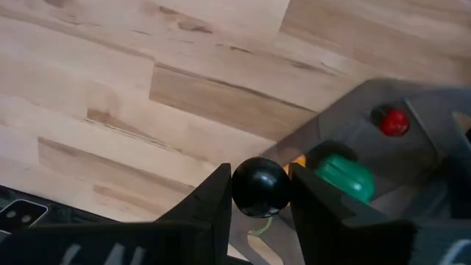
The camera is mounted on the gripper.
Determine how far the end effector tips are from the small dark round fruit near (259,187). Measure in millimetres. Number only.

18

